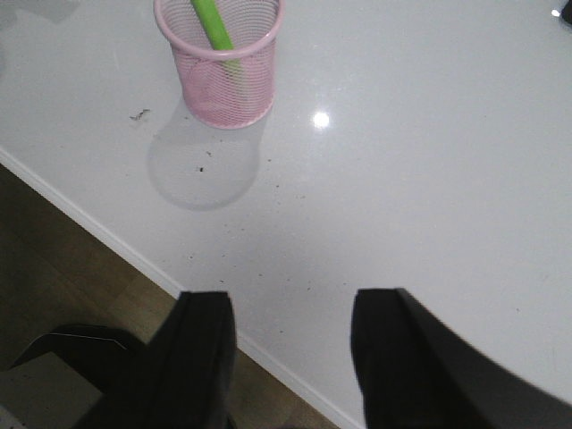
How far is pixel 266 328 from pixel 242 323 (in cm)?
1.8

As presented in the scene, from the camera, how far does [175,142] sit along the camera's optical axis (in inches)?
14.81

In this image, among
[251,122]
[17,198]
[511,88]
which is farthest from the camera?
[17,198]

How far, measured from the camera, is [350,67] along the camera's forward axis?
0.415 metres

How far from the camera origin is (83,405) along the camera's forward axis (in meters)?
0.791

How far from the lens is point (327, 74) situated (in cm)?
41.1

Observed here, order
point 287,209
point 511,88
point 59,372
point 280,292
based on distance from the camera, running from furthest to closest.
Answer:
point 59,372
point 511,88
point 287,209
point 280,292

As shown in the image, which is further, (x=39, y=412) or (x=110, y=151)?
(x=39, y=412)

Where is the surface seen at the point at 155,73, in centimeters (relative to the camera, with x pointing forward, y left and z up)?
(40.1, 11.5, 11.8)

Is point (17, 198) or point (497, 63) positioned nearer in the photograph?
point (497, 63)

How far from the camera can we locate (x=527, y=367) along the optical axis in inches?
12.72

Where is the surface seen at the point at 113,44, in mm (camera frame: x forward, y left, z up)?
(410, 156, 148)

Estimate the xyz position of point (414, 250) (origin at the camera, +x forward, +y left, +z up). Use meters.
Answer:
(0.352, -0.105, -0.037)

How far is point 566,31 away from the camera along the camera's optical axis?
44.5 cm

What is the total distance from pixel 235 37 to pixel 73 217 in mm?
192

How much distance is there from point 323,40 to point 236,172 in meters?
0.163

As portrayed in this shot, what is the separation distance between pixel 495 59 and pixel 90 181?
386 mm

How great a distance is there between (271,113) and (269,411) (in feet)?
2.617

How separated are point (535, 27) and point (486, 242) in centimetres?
24.3

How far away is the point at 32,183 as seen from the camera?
0.358m

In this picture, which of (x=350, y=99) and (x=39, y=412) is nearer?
(x=350, y=99)

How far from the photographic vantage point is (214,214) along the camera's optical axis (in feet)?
1.161

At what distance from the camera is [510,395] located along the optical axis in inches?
2.73
